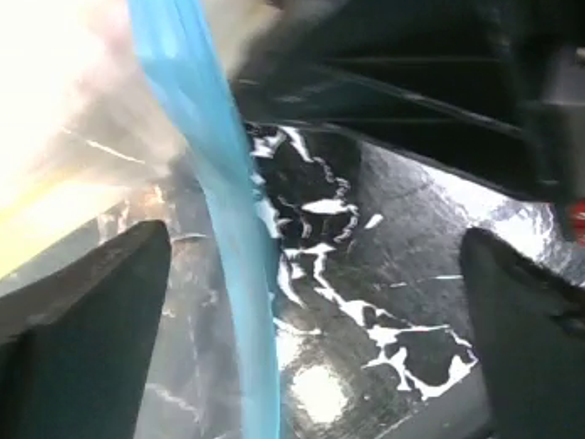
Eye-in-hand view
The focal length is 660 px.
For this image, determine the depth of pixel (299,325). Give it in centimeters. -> Close to 22.5 centimeters.
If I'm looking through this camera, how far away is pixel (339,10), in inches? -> Maybe 4.1 inches.
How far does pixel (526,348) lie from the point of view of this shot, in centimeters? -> I'd say 11.2 centimeters.
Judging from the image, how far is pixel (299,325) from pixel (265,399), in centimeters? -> It comes to 2.7 centimeters.
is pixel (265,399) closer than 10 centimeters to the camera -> No
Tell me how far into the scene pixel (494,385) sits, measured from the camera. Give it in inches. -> About 5.1 inches.
